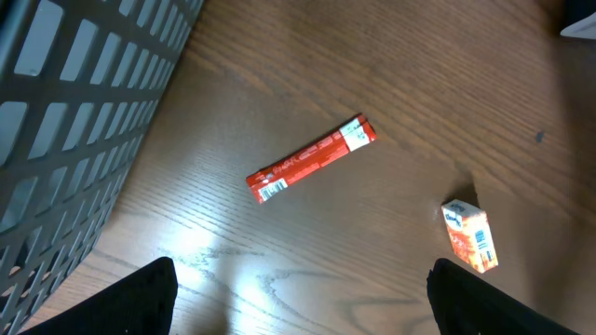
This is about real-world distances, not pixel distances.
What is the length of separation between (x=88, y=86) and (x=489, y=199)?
0.44 m

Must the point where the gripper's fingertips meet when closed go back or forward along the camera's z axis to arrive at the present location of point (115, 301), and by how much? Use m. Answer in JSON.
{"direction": "back", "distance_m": 0.027}

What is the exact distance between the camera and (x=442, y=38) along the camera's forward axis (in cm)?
35.1

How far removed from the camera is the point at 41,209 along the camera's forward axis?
0.15 metres

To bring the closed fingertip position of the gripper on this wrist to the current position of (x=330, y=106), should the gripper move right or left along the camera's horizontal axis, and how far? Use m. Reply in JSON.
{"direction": "right", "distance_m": 0.036}

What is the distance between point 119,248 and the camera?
1.165 ft

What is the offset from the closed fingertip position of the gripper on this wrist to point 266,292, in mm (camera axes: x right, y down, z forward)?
(-42, 126, 291)

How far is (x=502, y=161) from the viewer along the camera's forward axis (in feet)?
1.27

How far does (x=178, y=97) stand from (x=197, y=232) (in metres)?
0.16

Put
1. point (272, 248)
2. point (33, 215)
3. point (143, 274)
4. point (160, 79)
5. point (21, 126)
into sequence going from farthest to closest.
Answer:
point (272, 248) > point (160, 79) > point (33, 215) > point (21, 126) > point (143, 274)

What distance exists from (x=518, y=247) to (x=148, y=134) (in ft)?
1.64

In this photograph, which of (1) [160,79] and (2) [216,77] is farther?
(2) [216,77]

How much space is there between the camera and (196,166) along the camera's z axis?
0.35m

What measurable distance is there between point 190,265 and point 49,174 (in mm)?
252

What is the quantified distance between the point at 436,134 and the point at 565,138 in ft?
0.59

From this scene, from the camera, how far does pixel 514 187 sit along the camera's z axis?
396 millimetres

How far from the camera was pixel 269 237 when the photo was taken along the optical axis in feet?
1.22

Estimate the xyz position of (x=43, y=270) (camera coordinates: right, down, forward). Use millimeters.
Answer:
(-168, 67, 195)

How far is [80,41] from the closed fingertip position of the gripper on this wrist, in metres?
0.12

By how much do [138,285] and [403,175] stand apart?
345 mm

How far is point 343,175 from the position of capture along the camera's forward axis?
0.37 meters

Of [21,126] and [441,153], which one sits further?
[441,153]

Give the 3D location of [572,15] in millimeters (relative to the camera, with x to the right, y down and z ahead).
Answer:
(316, -177, 348)

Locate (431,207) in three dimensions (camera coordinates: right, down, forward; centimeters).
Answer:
(16.9, 5.1, 38.8)

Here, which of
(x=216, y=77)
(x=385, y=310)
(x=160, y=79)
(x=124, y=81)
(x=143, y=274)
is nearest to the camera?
(x=143, y=274)

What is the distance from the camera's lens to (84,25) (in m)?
0.12

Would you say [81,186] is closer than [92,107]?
No
